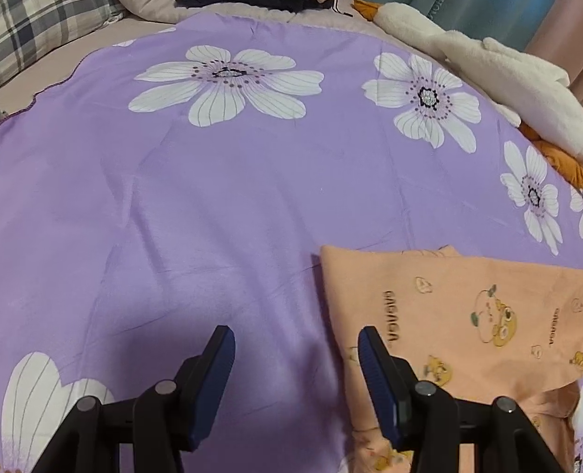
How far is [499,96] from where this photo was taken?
0.49 metres

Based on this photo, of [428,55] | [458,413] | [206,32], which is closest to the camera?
[458,413]

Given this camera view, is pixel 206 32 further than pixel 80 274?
Yes

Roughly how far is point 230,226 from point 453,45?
0.71 m

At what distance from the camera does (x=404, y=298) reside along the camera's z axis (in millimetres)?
180

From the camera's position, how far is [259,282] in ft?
0.57

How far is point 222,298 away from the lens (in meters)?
0.16

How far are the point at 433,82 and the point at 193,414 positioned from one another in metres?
0.55

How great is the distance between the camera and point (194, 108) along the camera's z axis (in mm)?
262

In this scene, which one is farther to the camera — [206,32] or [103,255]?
[206,32]

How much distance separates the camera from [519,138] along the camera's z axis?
1.400 ft

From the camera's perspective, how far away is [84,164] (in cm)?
18.7

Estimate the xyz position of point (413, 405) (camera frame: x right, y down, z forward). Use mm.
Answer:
(35, 48, 66)

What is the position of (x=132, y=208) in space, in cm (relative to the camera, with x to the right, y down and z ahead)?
(-11.1, -2.1, 17.8)

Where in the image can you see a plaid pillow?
(21, 18)

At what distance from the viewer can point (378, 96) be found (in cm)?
38.9

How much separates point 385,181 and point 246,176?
0.14 m

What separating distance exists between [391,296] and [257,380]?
3.98 inches
